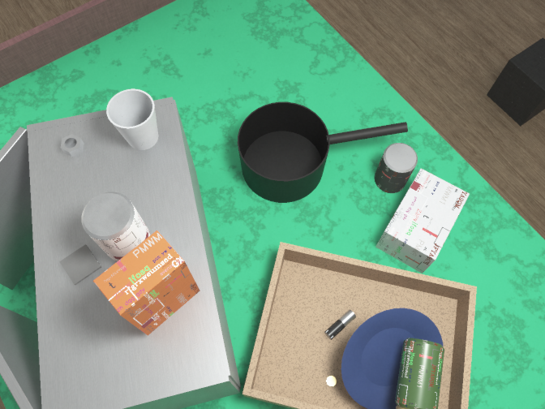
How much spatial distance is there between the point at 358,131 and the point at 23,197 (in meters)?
0.687

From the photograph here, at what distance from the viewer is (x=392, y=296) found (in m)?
1.037

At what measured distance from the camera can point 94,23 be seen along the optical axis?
1.280 meters

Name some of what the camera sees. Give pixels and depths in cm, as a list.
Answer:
- tile [80, 264]: 77.4 cm
- pot [291, 149]: 118.2 cm
- box [422, 221]: 100.7 cm
- can [113, 224]: 68.8 cm

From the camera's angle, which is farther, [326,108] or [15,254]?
[326,108]

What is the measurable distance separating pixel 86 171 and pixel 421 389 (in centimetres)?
68.6

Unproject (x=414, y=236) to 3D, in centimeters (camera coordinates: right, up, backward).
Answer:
(28.8, -6.5, -99.3)

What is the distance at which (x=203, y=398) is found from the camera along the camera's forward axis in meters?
0.859

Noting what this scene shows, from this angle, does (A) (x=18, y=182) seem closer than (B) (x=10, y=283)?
Yes

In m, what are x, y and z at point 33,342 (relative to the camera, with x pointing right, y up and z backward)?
(-0.430, -0.249, -0.892)

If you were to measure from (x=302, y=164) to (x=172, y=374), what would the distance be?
0.607m

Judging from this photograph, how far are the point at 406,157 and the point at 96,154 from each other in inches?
24.57

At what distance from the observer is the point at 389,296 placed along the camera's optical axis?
3.401 ft

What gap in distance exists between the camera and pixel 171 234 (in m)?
0.799

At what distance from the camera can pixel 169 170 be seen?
2.781 ft

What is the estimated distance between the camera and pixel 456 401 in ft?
2.991

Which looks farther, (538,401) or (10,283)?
(10,283)

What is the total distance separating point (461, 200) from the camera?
3.367ft
